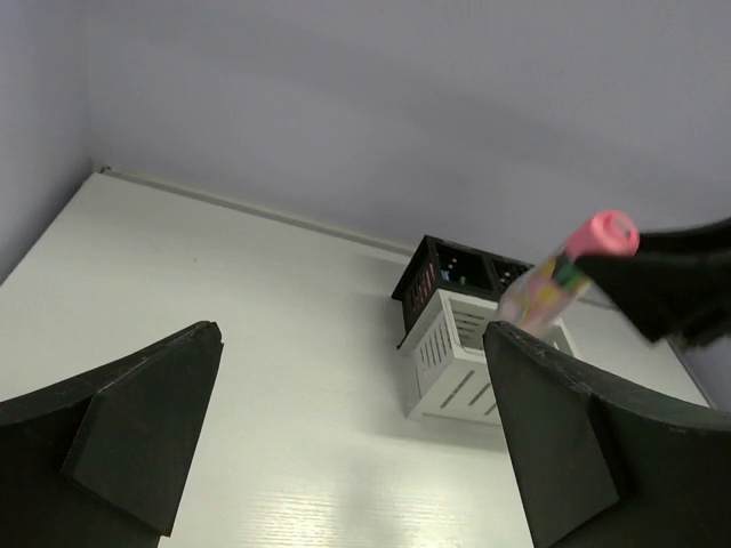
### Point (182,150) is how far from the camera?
around 70 cm

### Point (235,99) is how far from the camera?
around 66 cm

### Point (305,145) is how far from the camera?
around 71 cm

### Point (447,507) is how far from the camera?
around 49 cm

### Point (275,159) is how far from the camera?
around 72 cm

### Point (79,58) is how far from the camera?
around 59 cm

